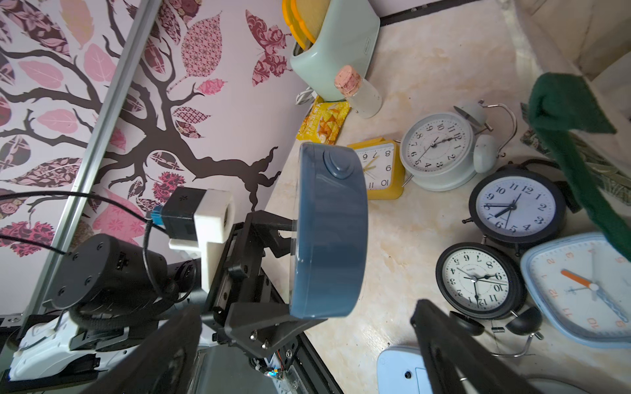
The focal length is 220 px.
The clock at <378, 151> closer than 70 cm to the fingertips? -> Yes
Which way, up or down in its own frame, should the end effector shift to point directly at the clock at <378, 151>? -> Down
